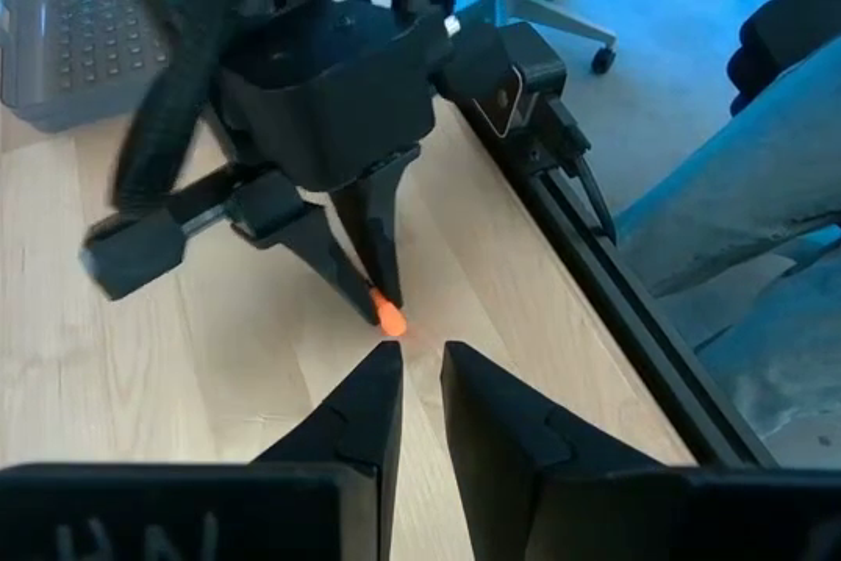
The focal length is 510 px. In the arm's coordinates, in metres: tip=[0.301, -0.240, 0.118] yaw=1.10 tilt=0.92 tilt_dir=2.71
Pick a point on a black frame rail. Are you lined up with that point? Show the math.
Black frame rail: at (604, 296)
Spot straight below the gripper: (412, 489)
Gap right in the image ≈ 0.098 m
Gap up in the image ≈ 0.088 m
Image right, in the arm's axes = (cos(yaw), sin(yaw)) = (cos(1.10), sin(1.10)) = (0.454, 0.891)
Image up, in the arm's axes = (-sin(yaw), cos(yaw)) = (-0.891, 0.454)
Move = gap right · image right + gap up · image up = 0.098 · (0.454, 0.891) + 0.088 · (-0.891, 0.454) = (-0.034, 0.127) m
New position = tip + move = (0.301, -0.240) + (-0.034, 0.127) = (0.267, -0.113) m
Distance to move = √((-0.034)² + 0.127²) = 0.131 m
Lined up (within 0.02 m)? 0.131 ≥ 0.02, so no
